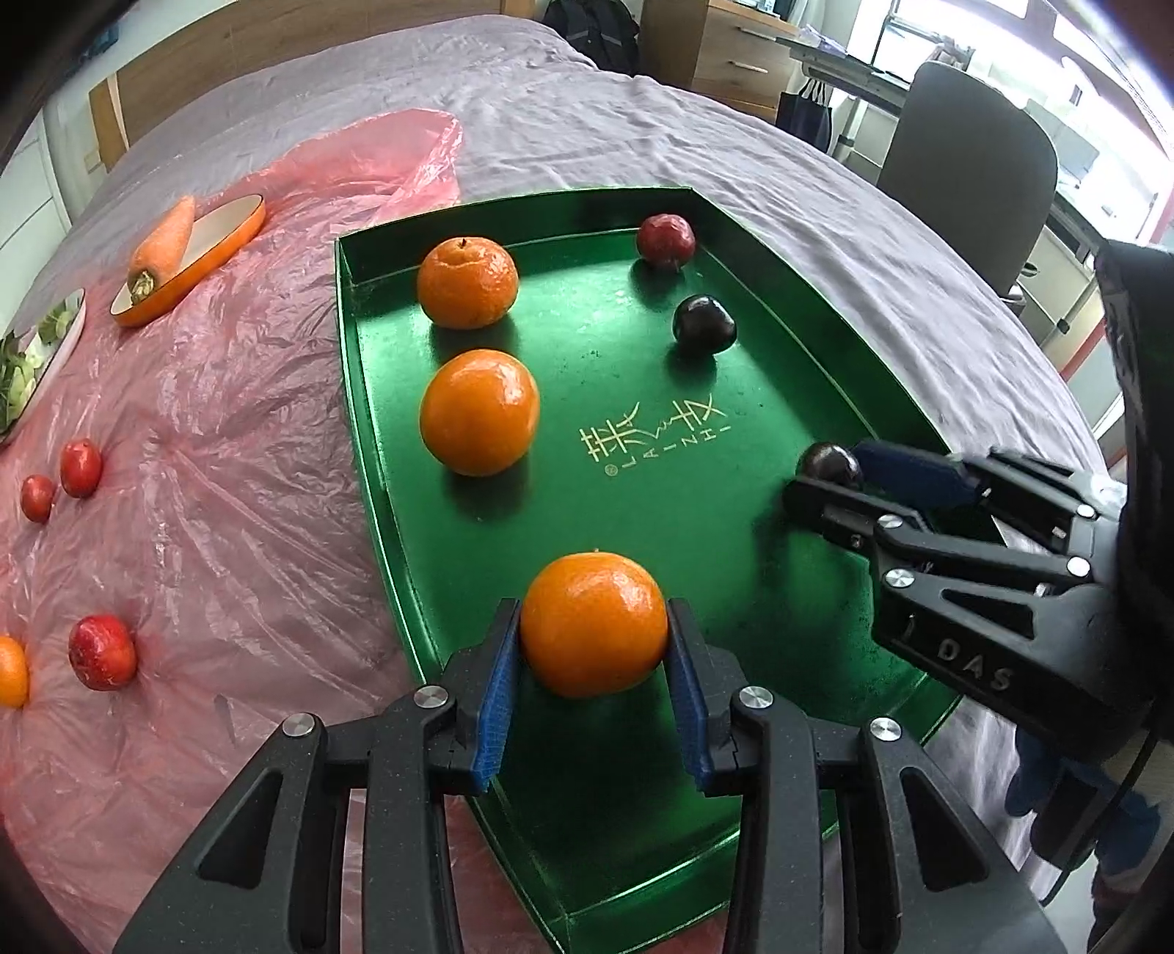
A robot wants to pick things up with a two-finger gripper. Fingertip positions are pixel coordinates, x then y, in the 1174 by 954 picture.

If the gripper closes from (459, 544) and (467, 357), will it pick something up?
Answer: Yes

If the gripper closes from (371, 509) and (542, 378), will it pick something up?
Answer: No

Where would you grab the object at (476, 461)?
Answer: [[415, 427], [553, 441]]

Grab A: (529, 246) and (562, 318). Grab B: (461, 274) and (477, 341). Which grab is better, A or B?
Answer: B

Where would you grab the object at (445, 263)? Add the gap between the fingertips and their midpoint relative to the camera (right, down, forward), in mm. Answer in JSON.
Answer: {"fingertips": [[404, 298], [536, 307]], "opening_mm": 63, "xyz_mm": [-54, -88, 186]}

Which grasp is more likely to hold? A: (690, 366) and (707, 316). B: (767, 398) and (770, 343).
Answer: A

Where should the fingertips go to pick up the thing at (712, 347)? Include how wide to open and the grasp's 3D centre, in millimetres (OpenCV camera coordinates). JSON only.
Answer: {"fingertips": [[630, 315], [766, 361]], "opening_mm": 68, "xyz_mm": [51, -73, 195]}

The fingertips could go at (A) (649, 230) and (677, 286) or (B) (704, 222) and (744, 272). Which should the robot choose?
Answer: A

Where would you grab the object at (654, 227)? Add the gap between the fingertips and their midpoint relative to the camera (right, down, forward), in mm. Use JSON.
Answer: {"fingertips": [[625, 234], [699, 280]], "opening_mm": 56, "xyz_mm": [41, -135, 225]}

